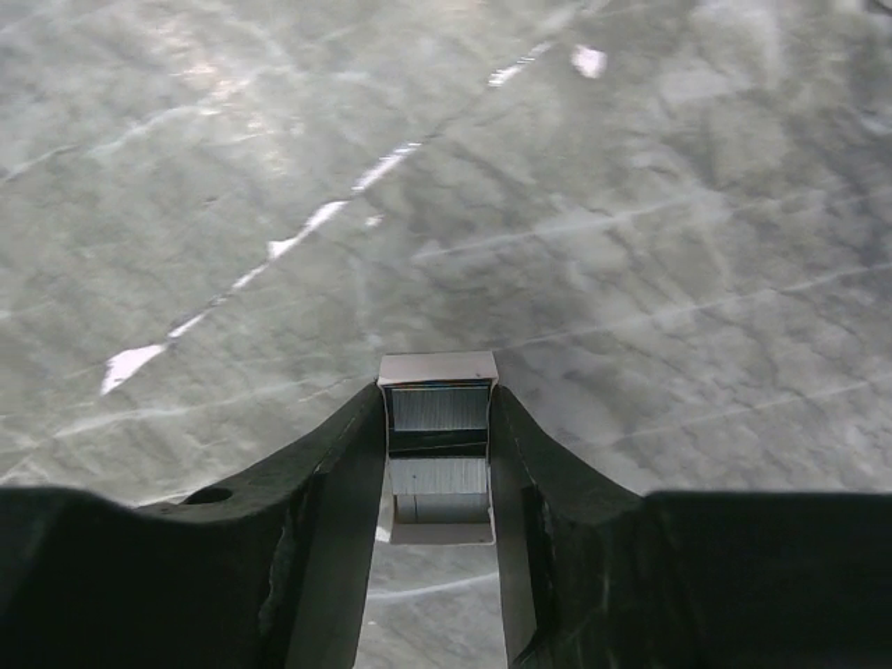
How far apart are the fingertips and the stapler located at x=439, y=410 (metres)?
0.006 metres, roughly.
